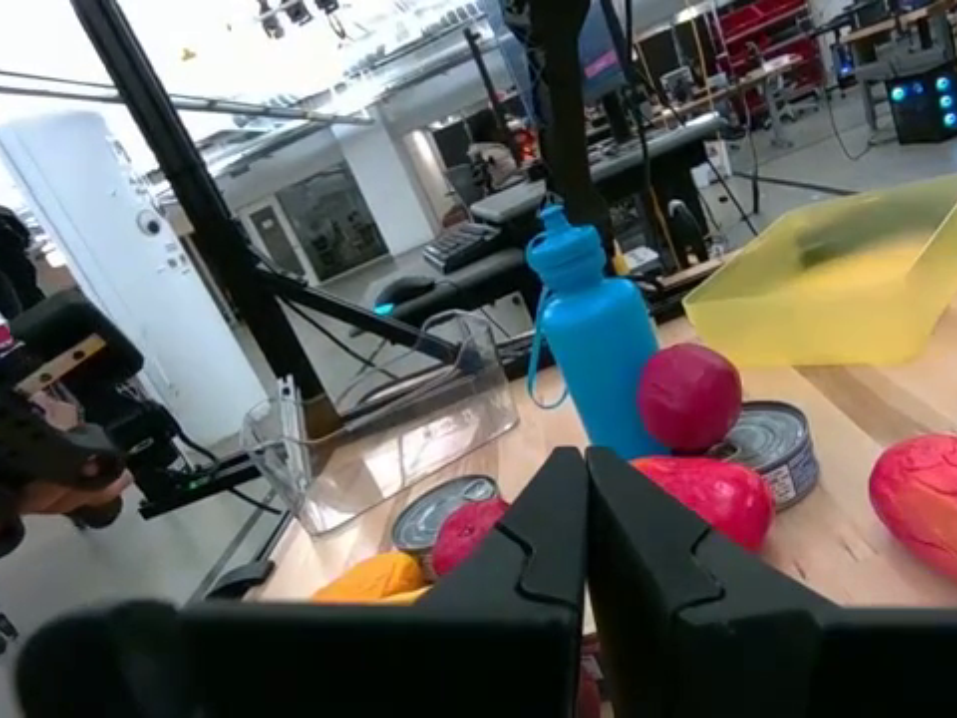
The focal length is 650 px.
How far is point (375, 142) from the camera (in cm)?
535.1
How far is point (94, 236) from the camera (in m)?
4.03
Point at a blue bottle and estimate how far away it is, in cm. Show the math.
Pixel: (593, 326)
Opposite edges: (555, 356), (647, 310)
Size in the image = √((647 − 555)² + (356 − 310)²) = 103 px
Physical size ≈ 7.1 cm
Depth = focal length × physical size ÷ size in the image = 650 × 7.1 ÷ 103 = 44.8 cm
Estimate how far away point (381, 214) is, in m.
5.45
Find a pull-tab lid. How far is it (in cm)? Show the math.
Pixel: (567, 252)
Opposite edges: (539, 236), (598, 276)
Size in the image = √((598 − 539)² + (276 − 236)²) = 71 px
Physical size ≈ 5.0 cm
Depth = focal length × physical size ÷ size in the image = 650 × 5.0 ÷ 71 = 45.8 cm
